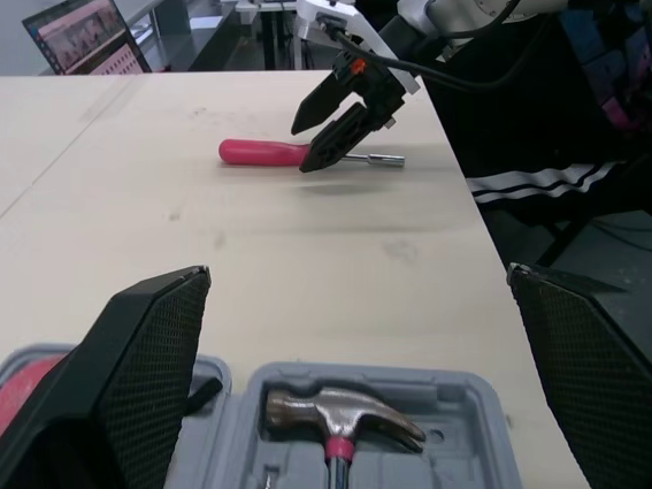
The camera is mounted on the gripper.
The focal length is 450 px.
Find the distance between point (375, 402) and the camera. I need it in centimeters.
Approx. 21.8 centimetres.
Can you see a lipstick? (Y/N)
N.
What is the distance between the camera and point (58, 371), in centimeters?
Approx. 6.1 centimetres.
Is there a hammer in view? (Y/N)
Y.
